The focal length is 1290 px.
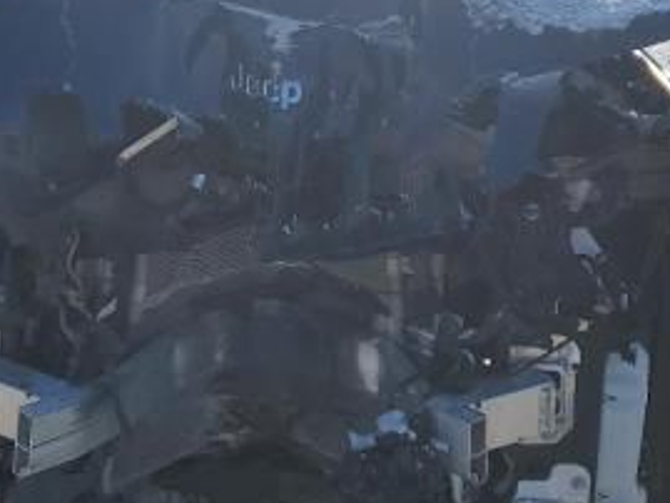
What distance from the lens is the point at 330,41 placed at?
2520 millimetres

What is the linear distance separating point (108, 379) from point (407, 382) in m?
0.60

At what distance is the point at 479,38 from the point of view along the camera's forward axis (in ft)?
8.33

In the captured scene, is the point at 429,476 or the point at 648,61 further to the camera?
the point at 648,61

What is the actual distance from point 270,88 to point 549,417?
872 mm

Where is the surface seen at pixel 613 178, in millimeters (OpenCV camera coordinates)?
(558, -149, 2652)

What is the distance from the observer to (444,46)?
8.38ft

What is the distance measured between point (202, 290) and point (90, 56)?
530 mm

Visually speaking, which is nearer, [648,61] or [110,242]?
[110,242]

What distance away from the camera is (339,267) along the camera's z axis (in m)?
2.64

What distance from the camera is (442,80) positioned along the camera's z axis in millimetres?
2542

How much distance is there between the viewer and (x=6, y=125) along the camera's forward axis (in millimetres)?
2408

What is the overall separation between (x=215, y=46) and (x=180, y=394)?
699 mm

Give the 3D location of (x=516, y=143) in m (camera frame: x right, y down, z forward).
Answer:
(0.35, -0.21, 2.54)

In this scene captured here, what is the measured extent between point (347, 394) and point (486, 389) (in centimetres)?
28

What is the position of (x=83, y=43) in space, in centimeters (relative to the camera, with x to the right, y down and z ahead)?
(-49, -41, 247)

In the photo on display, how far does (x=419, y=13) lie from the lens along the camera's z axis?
260 cm

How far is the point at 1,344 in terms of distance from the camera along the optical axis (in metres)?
2.55

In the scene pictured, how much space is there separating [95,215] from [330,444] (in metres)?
0.66

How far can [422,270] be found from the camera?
2.70 metres

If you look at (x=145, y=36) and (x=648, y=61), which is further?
(x=648, y=61)
